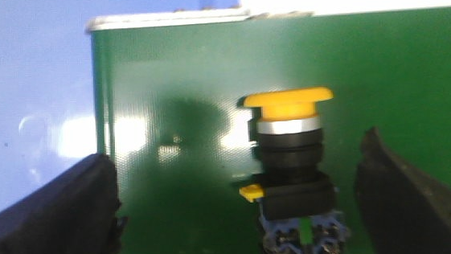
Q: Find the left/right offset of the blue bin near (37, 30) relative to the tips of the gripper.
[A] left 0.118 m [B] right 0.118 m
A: A
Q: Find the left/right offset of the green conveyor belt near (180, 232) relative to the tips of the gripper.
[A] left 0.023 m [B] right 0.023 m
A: A
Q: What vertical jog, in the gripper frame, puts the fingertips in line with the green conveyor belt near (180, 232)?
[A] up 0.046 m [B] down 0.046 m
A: B
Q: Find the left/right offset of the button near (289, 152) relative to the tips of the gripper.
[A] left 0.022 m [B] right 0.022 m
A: B
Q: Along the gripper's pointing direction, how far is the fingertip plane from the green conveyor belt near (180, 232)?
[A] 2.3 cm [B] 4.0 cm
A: B
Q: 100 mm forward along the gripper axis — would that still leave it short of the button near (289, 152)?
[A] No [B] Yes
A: A
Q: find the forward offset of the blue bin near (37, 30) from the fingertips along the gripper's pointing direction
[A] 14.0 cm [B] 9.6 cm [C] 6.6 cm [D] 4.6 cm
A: A
